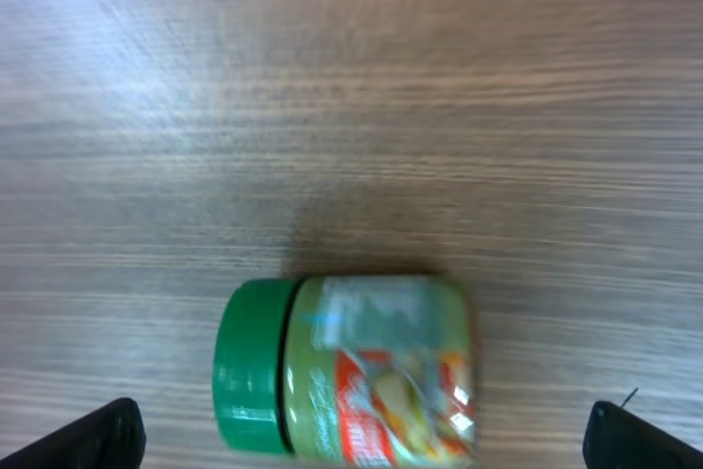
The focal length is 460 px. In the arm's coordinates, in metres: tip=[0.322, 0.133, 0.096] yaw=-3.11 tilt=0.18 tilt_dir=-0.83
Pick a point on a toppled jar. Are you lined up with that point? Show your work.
Toppled jar: at (346, 371)
Spot straight below the gripper: (386, 305)
Gap right in the picture ≈ -0.012 m
Gap up in the picture ≈ -0.017 m
Picture right, in the arm's axes = (cos(yaw), sin(yaw)) = (cos(-3.11), sin(-3.11)) = (-1.000, -0.032)
Picture up, in the arm's axes = (-sin(yaw), cos(yaw)) = (0.032, -1.000)
Move = gap right × picture right + gap up × picture up = -0.012 × (-1.000, -0.032) + (-0.017) × (0.032, -1.000) = (0.011, 0.017) m
Target = tip + move = (0.322, 0.133) + (0.011, 0.017) = (0.333, 0.150) m
Length of the move = √(0.011² + 0.017²) = 0.02025 m
Lined up (within 0.02 m)? 0.02025 ≥ 0.02, so no
